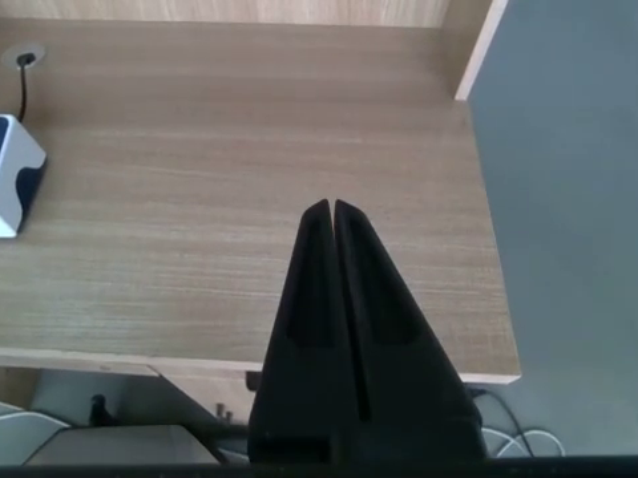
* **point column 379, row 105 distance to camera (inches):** 21.4
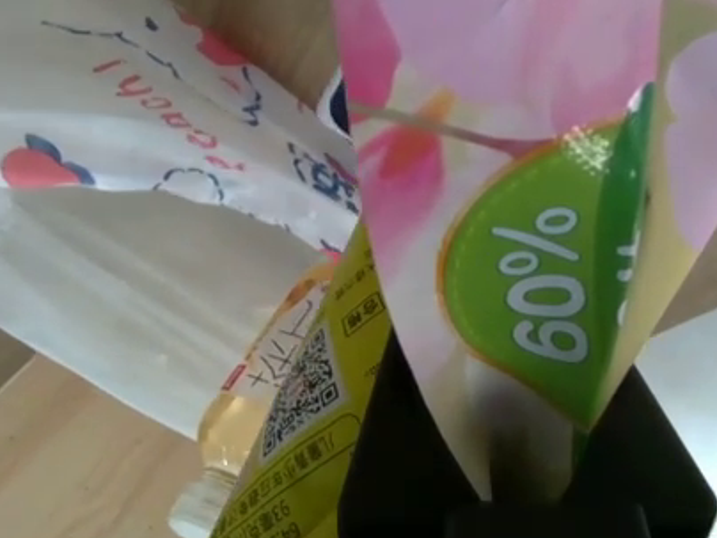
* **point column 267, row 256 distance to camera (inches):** 15.6
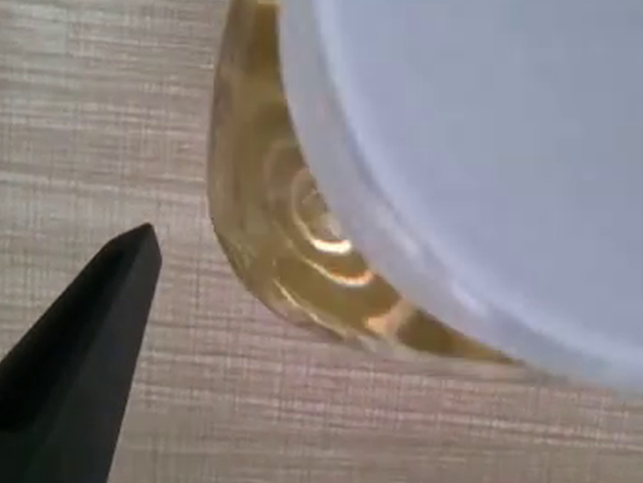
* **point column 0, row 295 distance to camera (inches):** 8.3
